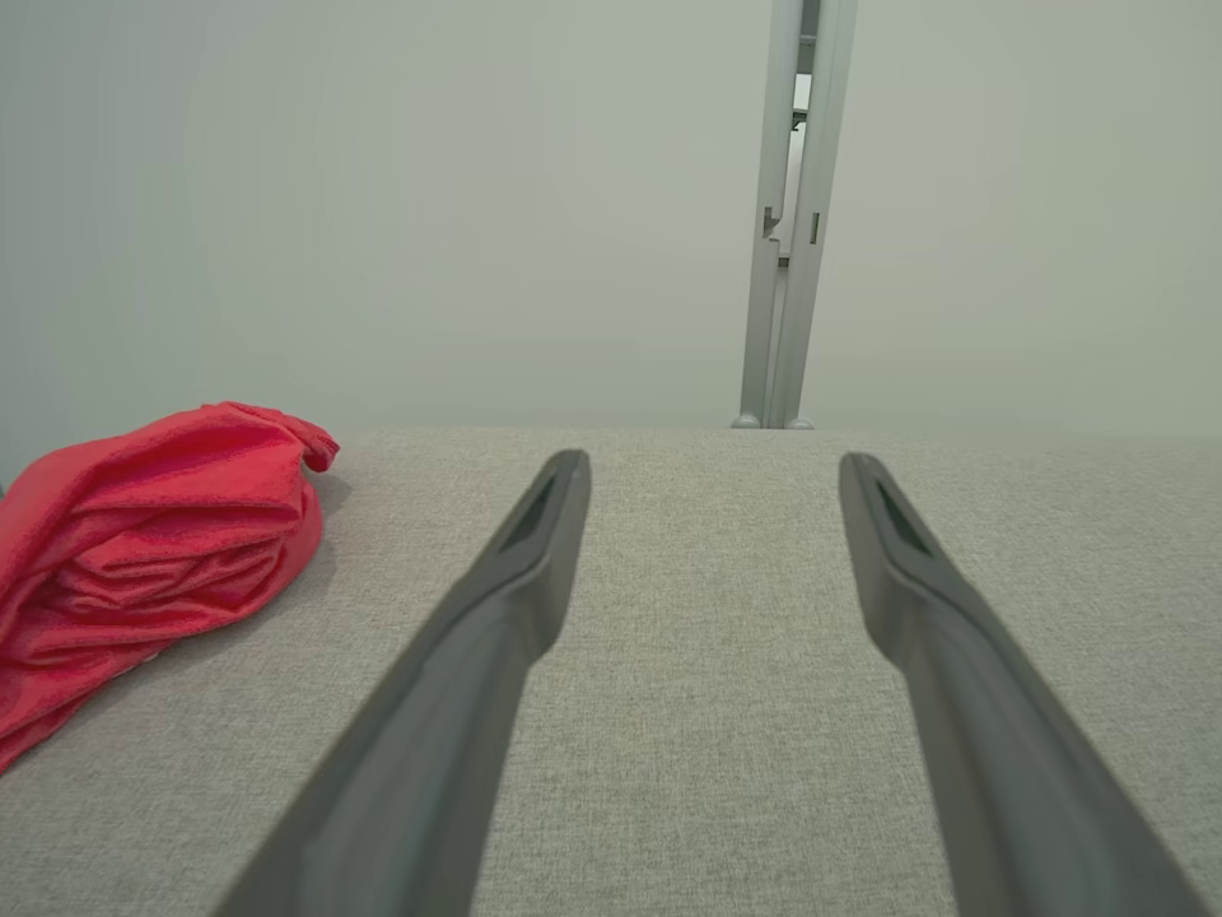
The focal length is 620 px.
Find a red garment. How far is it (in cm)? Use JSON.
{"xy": [154, 526], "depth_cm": 24.4}
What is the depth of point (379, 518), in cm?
34.8
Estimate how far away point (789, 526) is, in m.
0.354
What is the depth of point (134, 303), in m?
0.685
